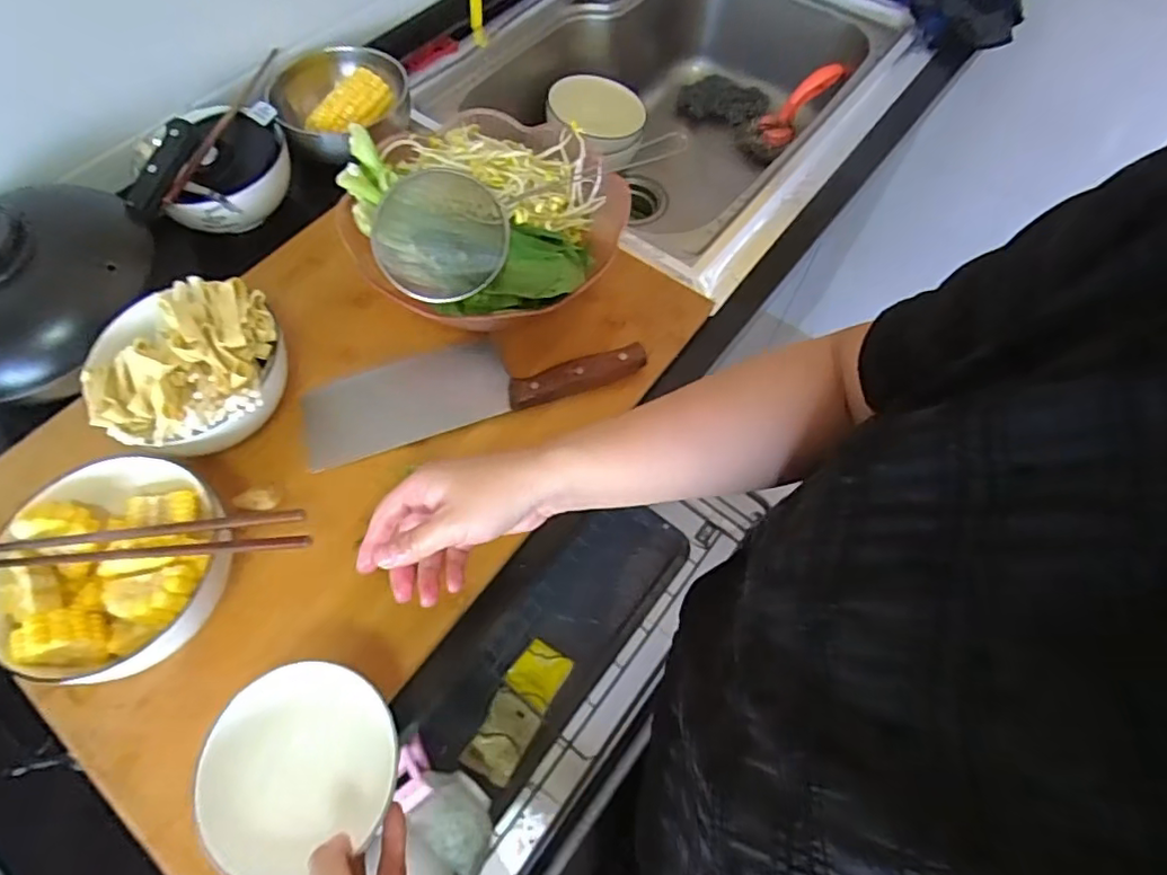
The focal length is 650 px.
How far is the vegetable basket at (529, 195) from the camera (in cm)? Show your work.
Endpoints: (350, 212), (630, 212)
Real size ~ 25.6 cm
Apparent size = 630 - 350 = 280 px
Distance from the camera = focal length * real size / apparent size = 650 * 25.6 / 280 = 59.4 cm
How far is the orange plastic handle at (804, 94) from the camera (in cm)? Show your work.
Endpoints: (761, 144), (844, 66)
Real size ~ 17.0 cm
Apparent size = sqrt((844 - 761)**2 + (144 - 66)**2) = 114 px
Distance from the camera = focal length * real size / apparent size = 650 * 17.0 / 114 = 96.9 cm
